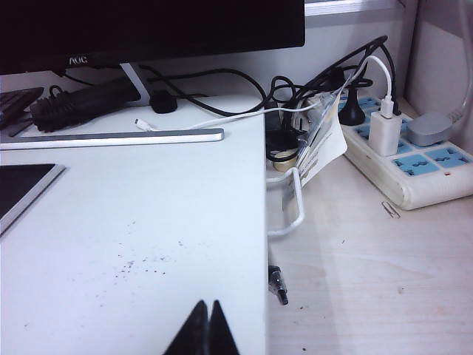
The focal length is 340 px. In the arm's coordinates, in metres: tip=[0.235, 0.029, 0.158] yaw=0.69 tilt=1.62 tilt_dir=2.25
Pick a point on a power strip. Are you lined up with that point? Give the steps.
Power strip: pixel (414, 155)
Where the gripper would land if lowered straight down: below the picture
Offset right in the picture ≈ 0.184 m
Offset up in the picture ≈ 0.272 m
Picture right, in the arm's axes = (cos(yaw), sin(yaw)) = (cos(0.69), sin(0.69)) = (0.771, 0.637)
Picture up, in the arm's axes = (-sin(yaw), cos(yaw)) = (-0.637, 0.771)
Move = offset right × picture right + offset up × picture up = 0.184 × (0.771, 0.637) + 0.272 × (-0.637, 0.771) = (-0.031, 0.327) m
New position = tip + move = (0.235, 0.029) + (-0.031, 0.327) = (0.204, 0.356) m
Distance to move = √((-0.031)² + 0.327²) = 0.328 m
Lined up (within 0.02 m)? 0.328 ≥ 0.02, so no
